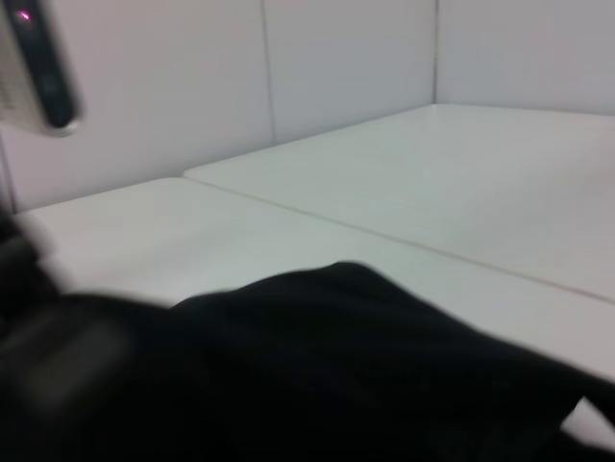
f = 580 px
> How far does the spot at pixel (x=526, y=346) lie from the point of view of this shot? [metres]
0.342 metres
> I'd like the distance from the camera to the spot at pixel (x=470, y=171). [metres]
0.708 metres
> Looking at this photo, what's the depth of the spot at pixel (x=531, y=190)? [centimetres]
61.5 centimetres
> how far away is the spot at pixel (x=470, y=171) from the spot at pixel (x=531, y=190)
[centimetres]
10.5 centimetres
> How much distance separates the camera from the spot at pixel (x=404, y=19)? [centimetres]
104.7 centimetres
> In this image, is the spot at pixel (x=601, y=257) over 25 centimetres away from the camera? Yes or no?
Yes
